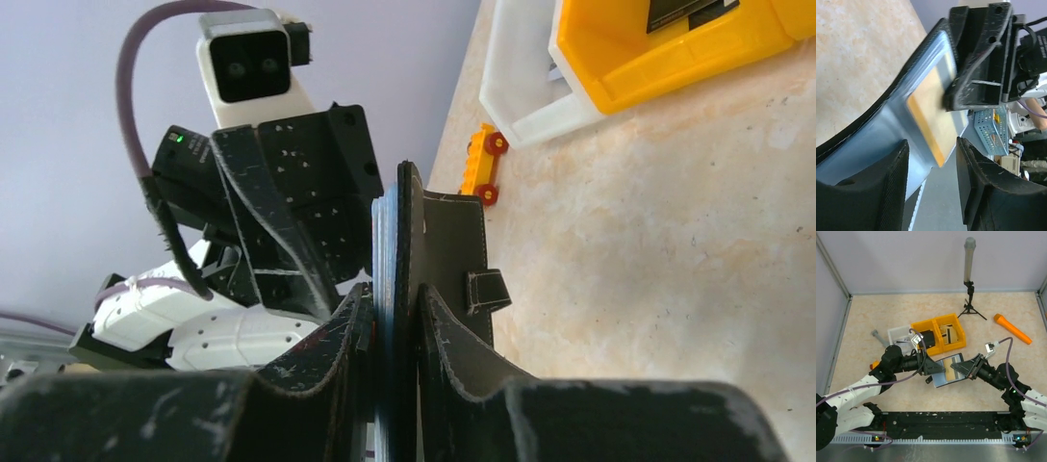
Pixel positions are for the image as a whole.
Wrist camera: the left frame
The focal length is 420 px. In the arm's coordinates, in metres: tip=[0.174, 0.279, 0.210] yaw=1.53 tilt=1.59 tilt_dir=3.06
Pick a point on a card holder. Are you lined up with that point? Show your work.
Card holder: at (452, 250)
Spot straight below the gripper: (769, 377)
Gap right in the image ≈ 0.000 m
Gap up in the image ≈ 0.027 m
Image right, in the arm's axes = (cos(yaw), sin(yaw)) = (cos(1.53), sin(1.53)) = (0.041, 0.999)
Image up, in the arm's axes = (-sin(yaw), cos(yaw)) = (-0.999, 0.041)
Move = gap right × image right + gap up × image up = 0.000 × (0.041, 0.999) + 0.027 × (-0.999, 0.041) = (-0.027, 0.001) m
Goal = tip + move = (0.174, 0.279) + (-0.027, 0.001) = (0.147, 0.280) m
Length of the move = √((-0.027)² + 0.001²) = 0.027 m
Lined up (within 0.02 m)? 0.027 ≥ 0.02, so no
